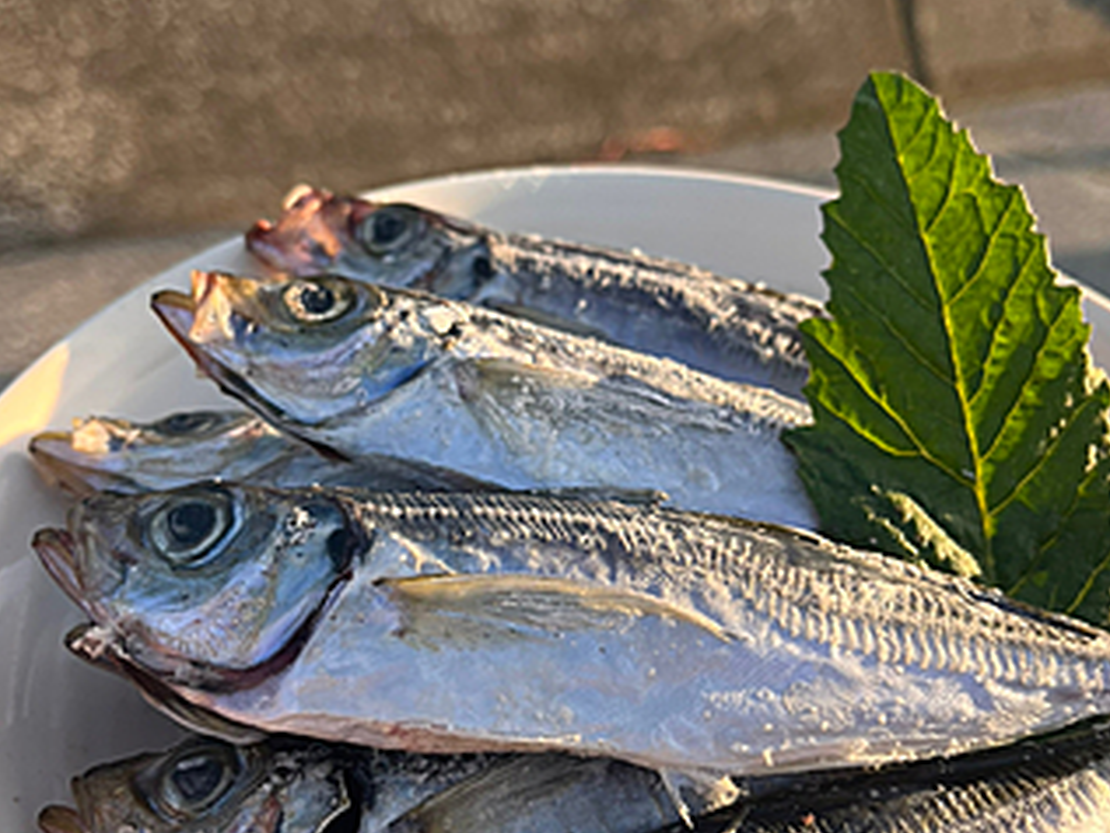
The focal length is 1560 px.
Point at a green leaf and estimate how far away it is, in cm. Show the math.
Pixel: (964, 376)
Endpoints: (859, 96), (1048, 607)
Size in pixels = √((1048 - 859)² + (607 - 96)²) = 545 px
True size ≈ 7.5 cm
Distance = focal length × true size / size in pixels = 1560 × 7.5 / 545 = 21.5 cm
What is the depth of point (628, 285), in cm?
24.8
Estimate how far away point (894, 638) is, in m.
0.18
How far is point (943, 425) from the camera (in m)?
0.21
